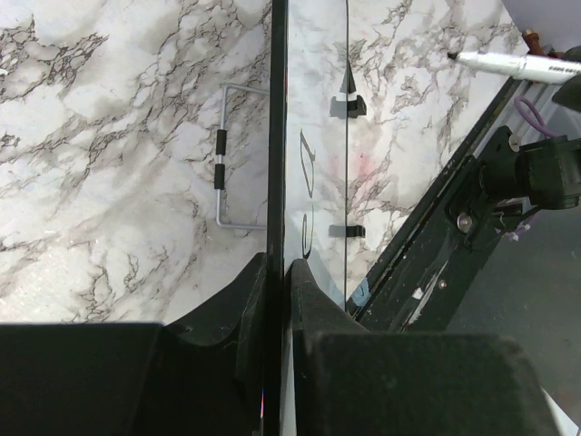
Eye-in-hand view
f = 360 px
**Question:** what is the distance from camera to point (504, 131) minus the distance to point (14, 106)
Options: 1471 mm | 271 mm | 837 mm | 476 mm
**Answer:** 271 mm

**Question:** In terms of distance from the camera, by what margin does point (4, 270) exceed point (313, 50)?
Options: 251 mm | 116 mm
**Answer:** 116 mm

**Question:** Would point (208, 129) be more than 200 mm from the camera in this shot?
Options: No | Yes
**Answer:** Yes

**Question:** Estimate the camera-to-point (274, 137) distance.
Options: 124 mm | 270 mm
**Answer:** 124 mm

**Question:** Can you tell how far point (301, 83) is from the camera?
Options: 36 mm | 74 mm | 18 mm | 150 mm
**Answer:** 150 mm

